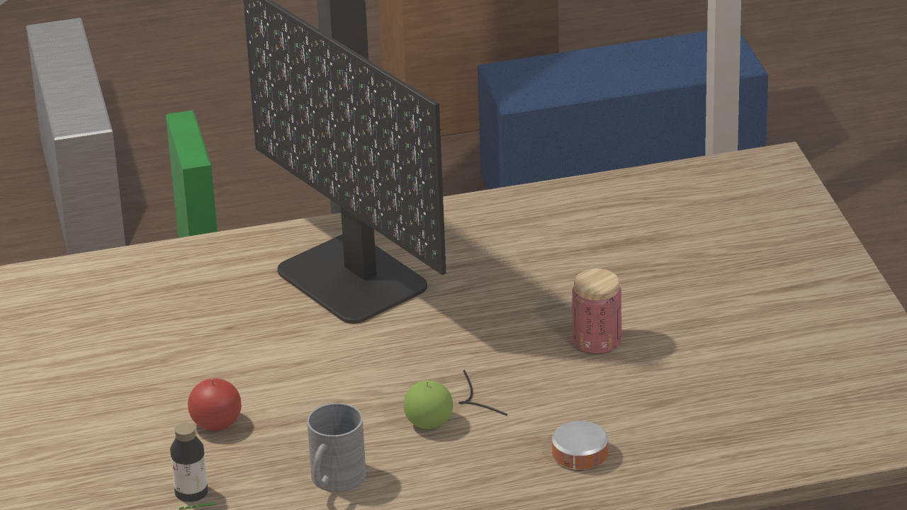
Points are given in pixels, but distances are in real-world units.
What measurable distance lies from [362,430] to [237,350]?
1.342 ft

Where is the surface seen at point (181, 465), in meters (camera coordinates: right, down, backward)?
(-0.403, 0.312, -4.401)

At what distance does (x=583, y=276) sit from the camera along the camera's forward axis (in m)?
4.689

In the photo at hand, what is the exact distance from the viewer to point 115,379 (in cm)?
470.3

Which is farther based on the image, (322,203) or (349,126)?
(322,203)

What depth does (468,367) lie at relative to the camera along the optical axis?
4.699 m

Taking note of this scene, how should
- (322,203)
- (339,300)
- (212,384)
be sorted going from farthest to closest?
(322,203) > (339,300) > (212,384)

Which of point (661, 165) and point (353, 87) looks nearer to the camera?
point (353, 87)

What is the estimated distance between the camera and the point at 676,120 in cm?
641.5

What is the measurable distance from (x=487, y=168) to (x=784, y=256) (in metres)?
1.694

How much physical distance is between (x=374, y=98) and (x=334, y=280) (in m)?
0.398

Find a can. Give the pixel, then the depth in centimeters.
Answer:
[579,445], 446.4 centimeters

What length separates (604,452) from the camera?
14.664 ft

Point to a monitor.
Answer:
(348,160)

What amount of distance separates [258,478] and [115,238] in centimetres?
201.0

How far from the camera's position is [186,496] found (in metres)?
4.432

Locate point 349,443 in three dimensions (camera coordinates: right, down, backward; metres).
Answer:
(-0.154, 0.279, -4.403)

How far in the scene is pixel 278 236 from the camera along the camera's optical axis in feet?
16.500

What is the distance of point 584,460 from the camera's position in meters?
4.456
